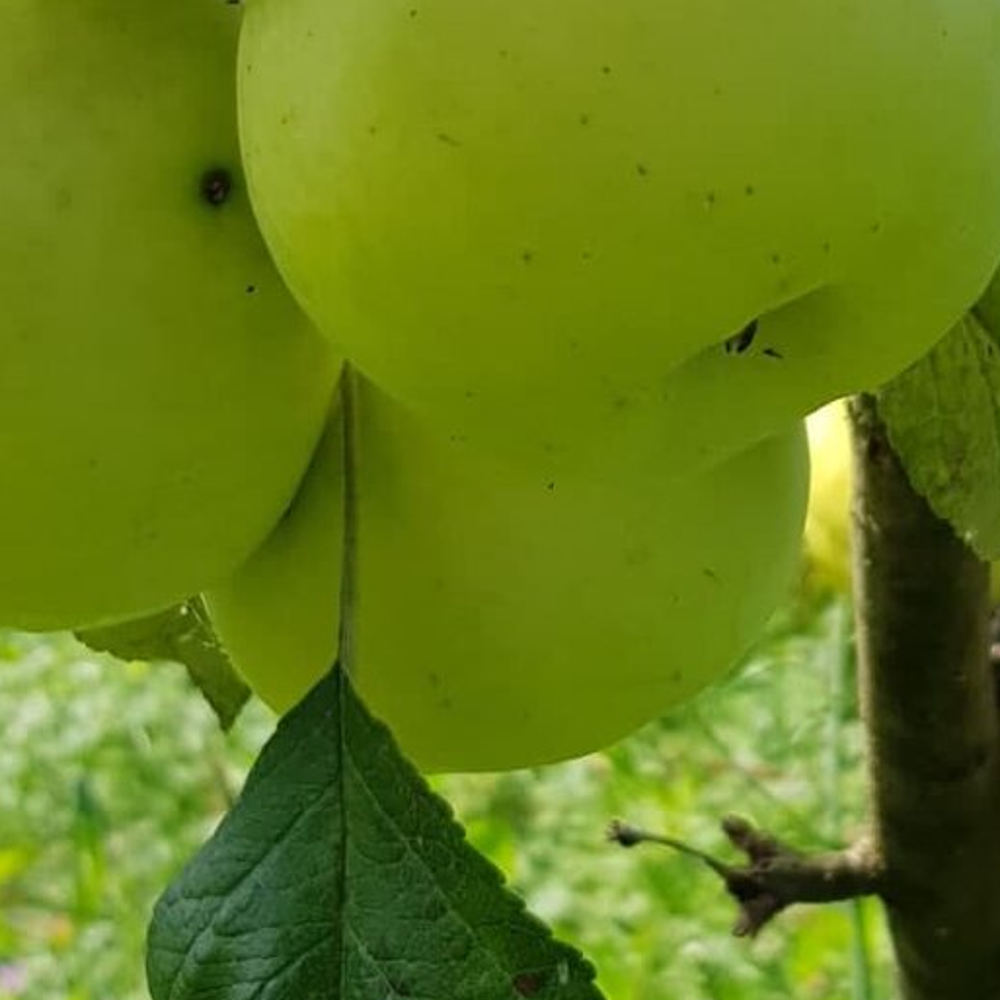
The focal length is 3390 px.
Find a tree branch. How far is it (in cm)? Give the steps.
Pixel: (769, 870)
Edges: (609, 837), (882, 889)
Apparent size = √((882 − 609)² + (889 − 837)²) = 278 px
True size ≈ 3.9 cm
Depth = focal length × true size ÷ apparent size = 3390 × 3.9 ÷ 278 = 47.6 cm
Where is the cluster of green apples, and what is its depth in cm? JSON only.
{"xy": [346, 141], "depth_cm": 30.7}
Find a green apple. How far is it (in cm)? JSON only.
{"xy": [640, 84], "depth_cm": 30.0}
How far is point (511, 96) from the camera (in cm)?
30.0
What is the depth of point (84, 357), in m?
0.339
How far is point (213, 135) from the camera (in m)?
0.347
